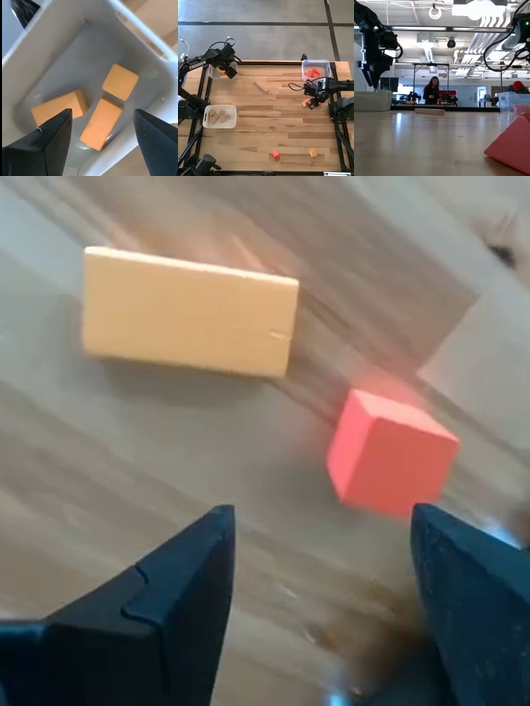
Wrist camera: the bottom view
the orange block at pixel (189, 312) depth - 14.1 centimeters.
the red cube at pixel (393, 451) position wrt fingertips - Right 2.3 centimeters; up 0.2 centimeters; forward 3.9 centimeters.
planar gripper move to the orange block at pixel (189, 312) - Left 3.9 centimeters; up 4.2 centimeters.
